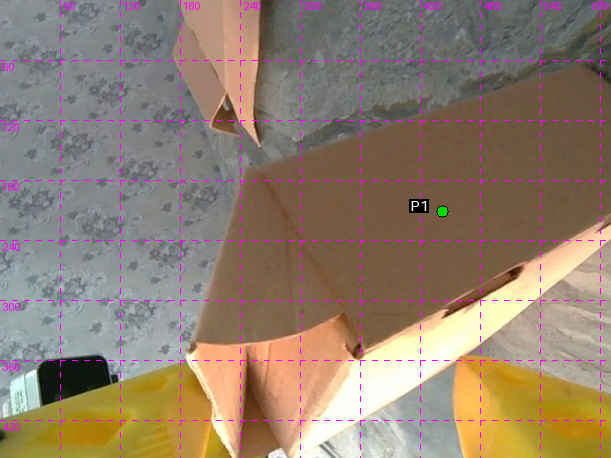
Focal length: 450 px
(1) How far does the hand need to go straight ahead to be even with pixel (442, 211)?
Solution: 11 mm.
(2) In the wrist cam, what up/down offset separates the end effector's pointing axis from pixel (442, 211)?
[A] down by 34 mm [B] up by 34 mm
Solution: B
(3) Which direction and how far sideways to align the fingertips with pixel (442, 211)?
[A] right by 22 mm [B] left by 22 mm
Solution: A
